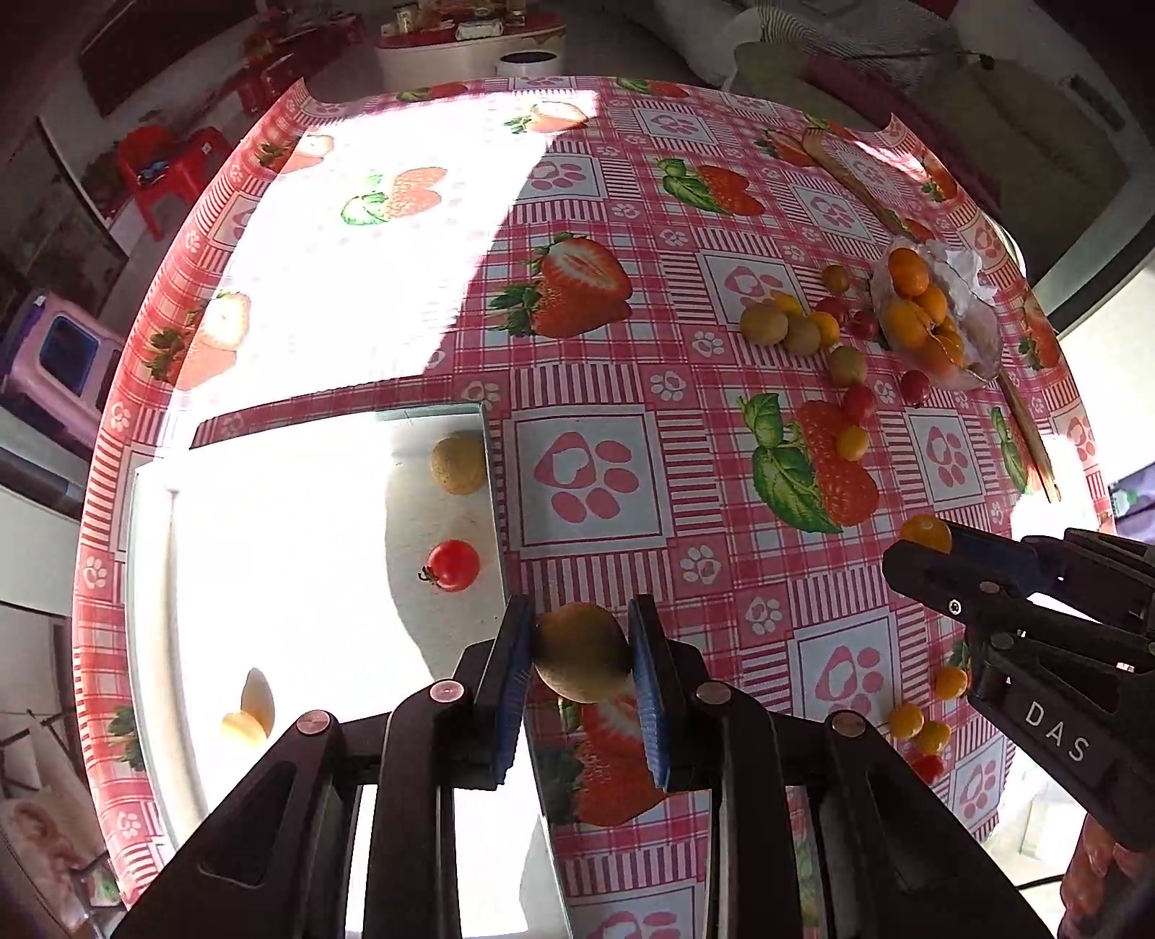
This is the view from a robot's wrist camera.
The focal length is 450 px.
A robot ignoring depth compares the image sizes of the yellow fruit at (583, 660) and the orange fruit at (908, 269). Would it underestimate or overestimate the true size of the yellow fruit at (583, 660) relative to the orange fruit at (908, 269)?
Overestimate
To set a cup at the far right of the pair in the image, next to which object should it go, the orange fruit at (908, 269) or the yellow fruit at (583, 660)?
The orange fruit
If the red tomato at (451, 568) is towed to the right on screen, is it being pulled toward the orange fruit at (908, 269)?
Yes
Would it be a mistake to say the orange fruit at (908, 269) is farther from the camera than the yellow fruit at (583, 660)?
No
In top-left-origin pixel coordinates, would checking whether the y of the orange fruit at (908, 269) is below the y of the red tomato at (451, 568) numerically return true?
Yes
